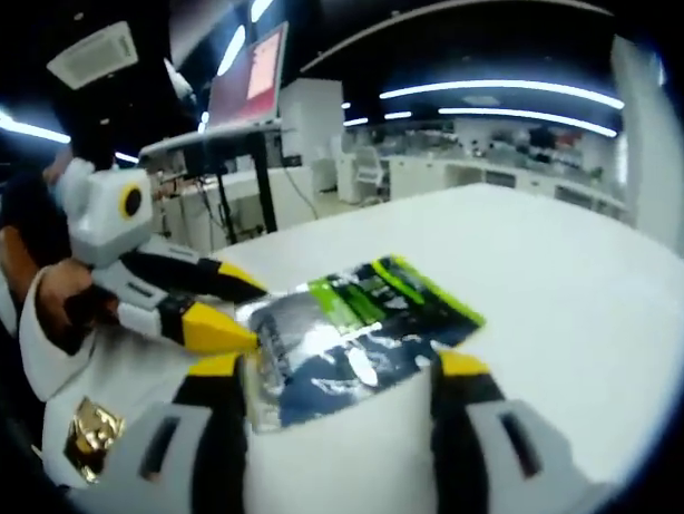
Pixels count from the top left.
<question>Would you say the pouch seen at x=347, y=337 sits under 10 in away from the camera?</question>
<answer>yes</answer>
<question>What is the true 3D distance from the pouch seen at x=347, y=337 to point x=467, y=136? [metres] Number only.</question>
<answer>5.315</answer>
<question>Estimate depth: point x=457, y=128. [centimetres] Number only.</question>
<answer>399.6</answer>
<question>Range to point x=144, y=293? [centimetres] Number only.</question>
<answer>11.0</answer>
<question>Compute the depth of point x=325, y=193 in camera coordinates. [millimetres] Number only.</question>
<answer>4319</answer>
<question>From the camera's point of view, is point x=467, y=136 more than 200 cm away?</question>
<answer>yes</answer>
